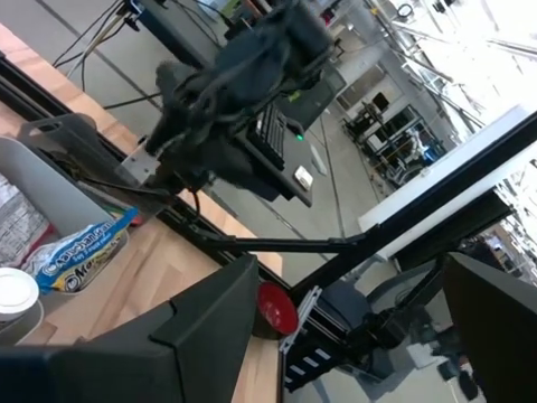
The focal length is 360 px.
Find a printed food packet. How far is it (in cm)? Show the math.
Position in the image: (64, 264)
Edges: (76, 232), (94, 276)
Size in the image = √((94 − 76)² + (276 − 232)²) = 48 px
Actual size ≈ 5.2 cm
Distance from the camera = focal length × actual size / size in the image = 360 × 5.2 / 48 = 39.0 cm
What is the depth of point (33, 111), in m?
0.57
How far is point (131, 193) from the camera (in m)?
0.64
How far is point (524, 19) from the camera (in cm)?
381.7
